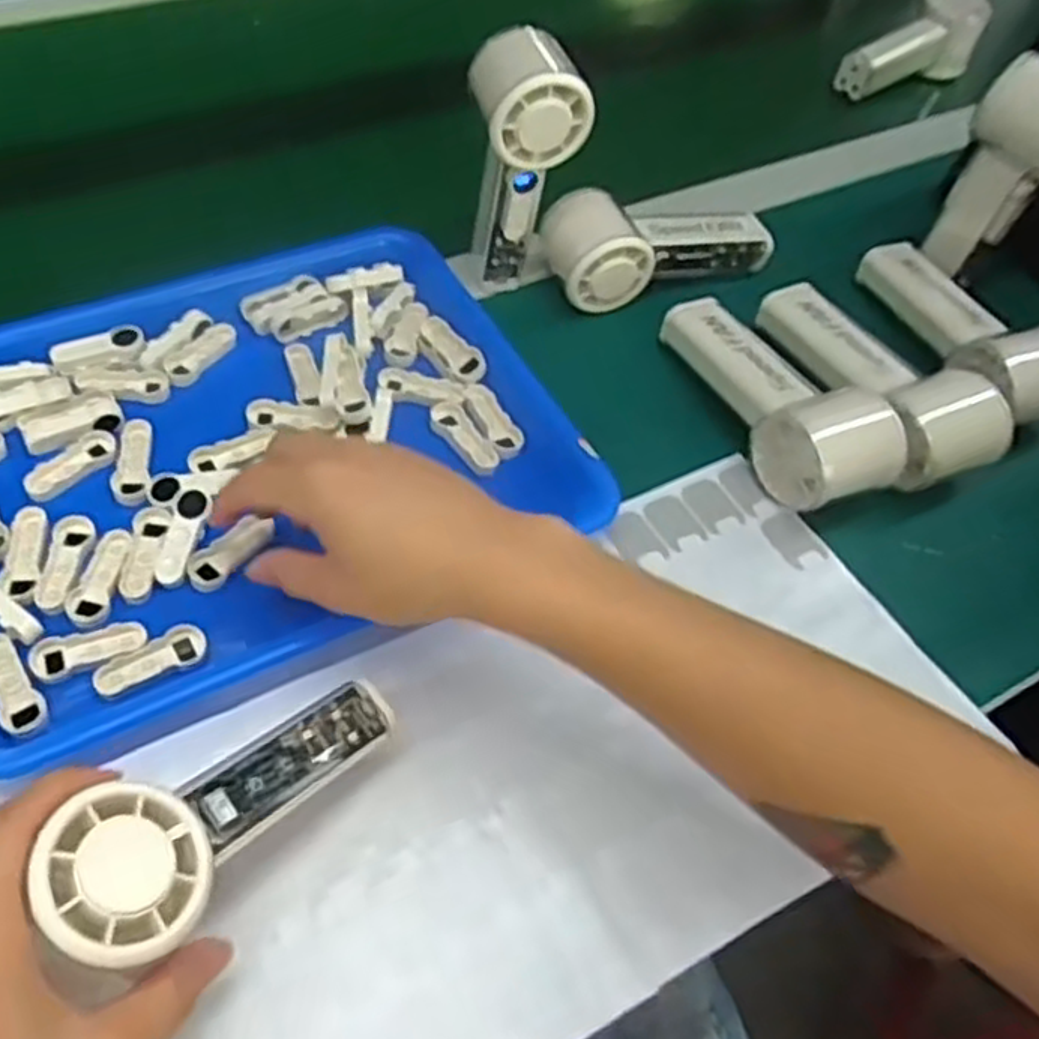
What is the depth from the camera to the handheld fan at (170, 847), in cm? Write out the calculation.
Opposite edges: (55, 989), (362, 681)
True span across the line of sight ≈ 15.9 cm
Span in the image = √((362 − 55)² + (989 − 681)²) = 435 px
Focal length ≈ 950 px
Distance from the camera = focal length × true span / span in the image = 950 × 15.9 / 435 = 34.7 cm
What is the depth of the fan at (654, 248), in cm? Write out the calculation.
Opposite edges: (548, 271), (753, 214)
True span across the line of sight ≈ 13.9 cm
Span in the image = √((753 − 548)² + (271 − 214)²) = 213 px
Distance from the camera = focal length × true span / span in the image = 950 × 13.9 / 213 = 62.0 cm
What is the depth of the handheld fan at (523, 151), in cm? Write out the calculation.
Opposite edges: (508, 28), (514, 280)
True span across the line of sight ≈ 15.0 cm
Span in the image = √((514 − 508)² + (280 − 28)²) = 252 px
Distance from the camera = focal length × true span / span in the image = 950 × 15.0 / 252 = 56.5 cm
